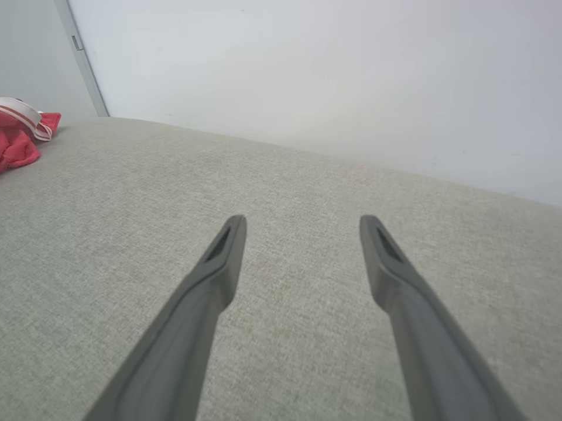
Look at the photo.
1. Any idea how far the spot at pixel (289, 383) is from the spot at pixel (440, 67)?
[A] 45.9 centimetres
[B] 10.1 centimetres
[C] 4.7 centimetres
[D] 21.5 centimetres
A
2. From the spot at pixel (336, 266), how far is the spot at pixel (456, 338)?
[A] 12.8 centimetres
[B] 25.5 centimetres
A
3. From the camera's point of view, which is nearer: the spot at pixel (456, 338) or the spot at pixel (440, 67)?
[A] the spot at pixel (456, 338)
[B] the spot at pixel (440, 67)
A
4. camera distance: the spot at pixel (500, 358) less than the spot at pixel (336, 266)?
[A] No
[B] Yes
B
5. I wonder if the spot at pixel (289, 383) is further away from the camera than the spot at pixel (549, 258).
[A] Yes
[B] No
B
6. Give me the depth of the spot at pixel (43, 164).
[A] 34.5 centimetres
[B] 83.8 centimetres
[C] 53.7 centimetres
A
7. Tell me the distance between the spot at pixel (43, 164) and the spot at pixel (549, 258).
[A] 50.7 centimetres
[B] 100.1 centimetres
A
